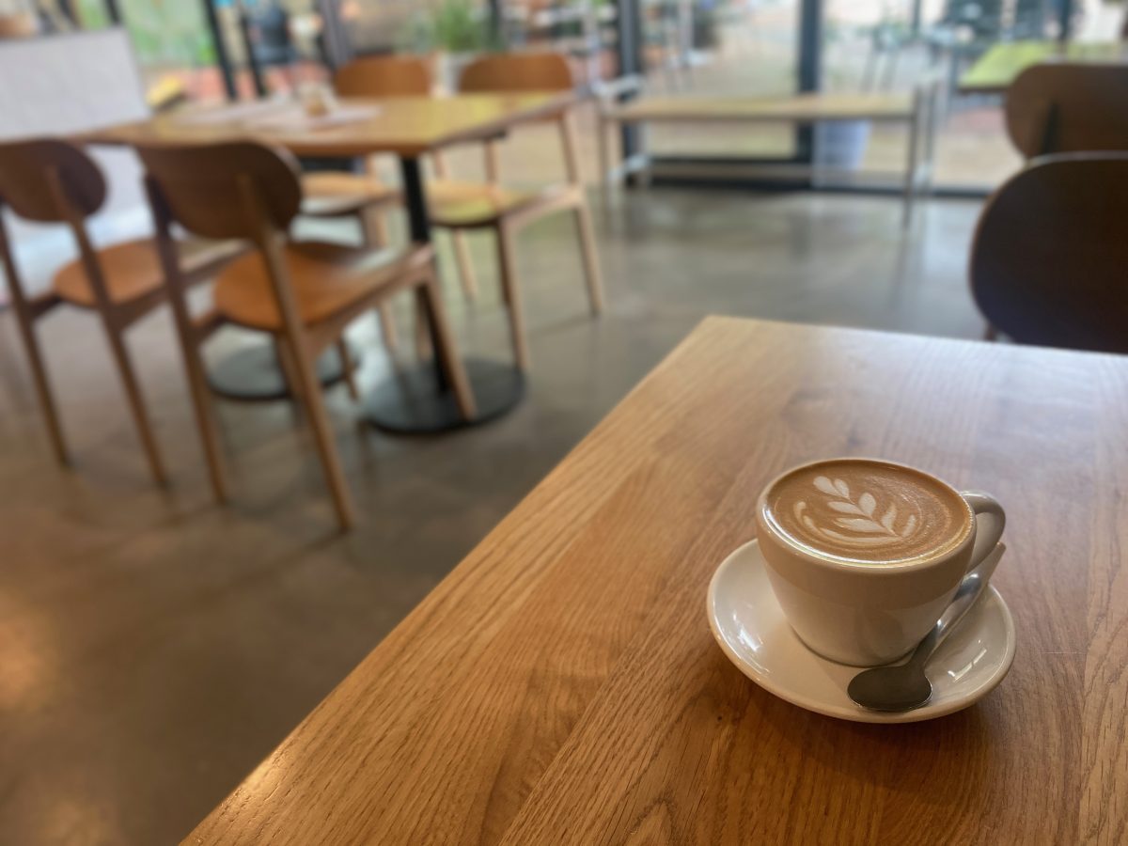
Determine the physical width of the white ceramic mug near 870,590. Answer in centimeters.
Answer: Maybe 10.0 centimeters.
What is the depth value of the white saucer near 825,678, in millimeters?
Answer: It's about 609 millimeters away.
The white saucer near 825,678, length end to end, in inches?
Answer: My estimate is 5.8 inches.
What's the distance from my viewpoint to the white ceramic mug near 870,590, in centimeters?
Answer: Estimated at 58.3 centimeters.
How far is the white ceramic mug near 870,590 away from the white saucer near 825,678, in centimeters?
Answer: I get 5.5 centimeters.
